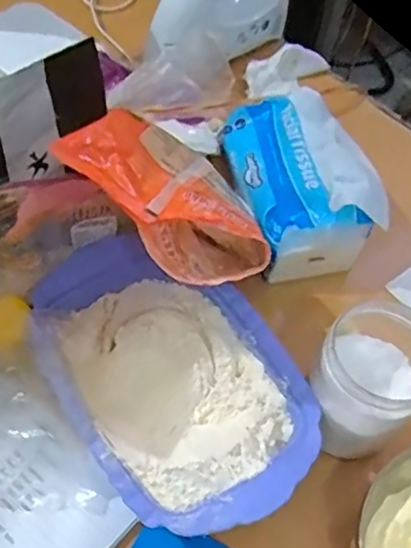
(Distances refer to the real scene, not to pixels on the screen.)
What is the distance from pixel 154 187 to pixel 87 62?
135 mm

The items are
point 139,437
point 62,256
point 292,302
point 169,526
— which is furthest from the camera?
point 292,302

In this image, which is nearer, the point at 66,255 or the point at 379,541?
the point at 379,541

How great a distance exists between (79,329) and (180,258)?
0.377 ft

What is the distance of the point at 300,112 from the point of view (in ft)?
2.155

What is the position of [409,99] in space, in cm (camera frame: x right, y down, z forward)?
(61.9, -52.7, 197.9)

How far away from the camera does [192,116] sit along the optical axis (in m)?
0.728

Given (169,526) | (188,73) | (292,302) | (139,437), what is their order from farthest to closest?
(188,73), (292,302), (139,437), (169,526)

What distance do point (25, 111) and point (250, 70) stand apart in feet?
1.218

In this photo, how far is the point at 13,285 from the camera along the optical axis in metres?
0.530

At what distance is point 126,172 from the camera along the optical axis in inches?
18.08

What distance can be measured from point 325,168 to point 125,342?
0.835 feet

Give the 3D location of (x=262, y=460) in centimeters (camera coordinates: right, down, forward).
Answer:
(4.5, 14.6, 48.9)

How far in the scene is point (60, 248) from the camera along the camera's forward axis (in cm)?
55.2

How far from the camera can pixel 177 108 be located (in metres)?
0.724

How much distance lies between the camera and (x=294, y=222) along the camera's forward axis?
61.2cm

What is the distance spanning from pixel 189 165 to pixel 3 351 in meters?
0.219

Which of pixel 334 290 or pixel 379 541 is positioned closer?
pixel 379 541

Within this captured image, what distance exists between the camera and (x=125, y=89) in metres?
0.716

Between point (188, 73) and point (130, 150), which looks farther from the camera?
point (188, 73)

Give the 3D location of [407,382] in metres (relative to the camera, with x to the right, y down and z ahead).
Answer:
(0.169, 0.091, 0.530)

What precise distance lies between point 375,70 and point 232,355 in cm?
166.4

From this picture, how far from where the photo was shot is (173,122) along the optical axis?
2.330ft
